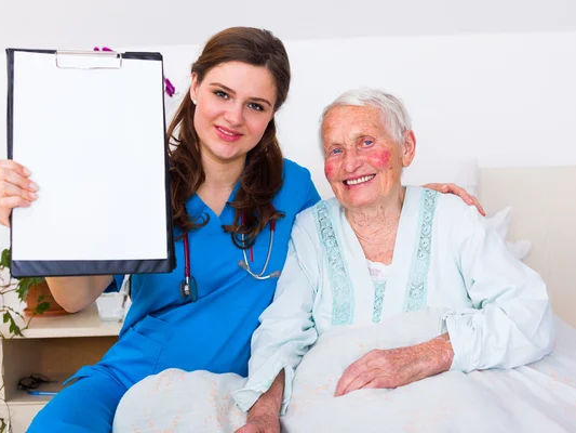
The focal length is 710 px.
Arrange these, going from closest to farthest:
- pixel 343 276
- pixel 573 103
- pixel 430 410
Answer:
pixel 430 410 → pixel 343 276 → pixel 573 103

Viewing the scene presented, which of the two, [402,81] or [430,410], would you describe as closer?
[430,410]

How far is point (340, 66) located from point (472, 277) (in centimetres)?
115

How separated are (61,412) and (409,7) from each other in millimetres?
1773

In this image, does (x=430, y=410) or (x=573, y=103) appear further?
(x=573, y=103)

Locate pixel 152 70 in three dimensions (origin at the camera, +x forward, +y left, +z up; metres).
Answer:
(1.36, 0.26, 0.28)

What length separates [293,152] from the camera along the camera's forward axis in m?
2.50

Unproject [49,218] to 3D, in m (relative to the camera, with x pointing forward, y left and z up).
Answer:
(1.30, 0.44, 0.00)

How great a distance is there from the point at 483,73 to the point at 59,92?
5.28ft

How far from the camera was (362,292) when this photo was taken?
5.28 feet

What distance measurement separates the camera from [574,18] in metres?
2.43

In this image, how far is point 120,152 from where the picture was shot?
136 centimetres

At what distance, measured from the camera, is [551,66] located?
245cm

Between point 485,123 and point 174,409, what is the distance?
5.24ft

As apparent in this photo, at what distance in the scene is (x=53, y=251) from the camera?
1297 mm

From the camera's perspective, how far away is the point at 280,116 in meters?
2.47

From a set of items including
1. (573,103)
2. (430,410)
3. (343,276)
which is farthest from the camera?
(573,103)

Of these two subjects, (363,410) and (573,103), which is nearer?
(363,410)

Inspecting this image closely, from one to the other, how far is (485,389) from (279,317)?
47cm

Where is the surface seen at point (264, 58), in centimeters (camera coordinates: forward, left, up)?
(164, 5, 36)

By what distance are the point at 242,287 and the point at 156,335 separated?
22 cm

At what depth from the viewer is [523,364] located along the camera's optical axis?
149 cm

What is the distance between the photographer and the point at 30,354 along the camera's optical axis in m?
2.54
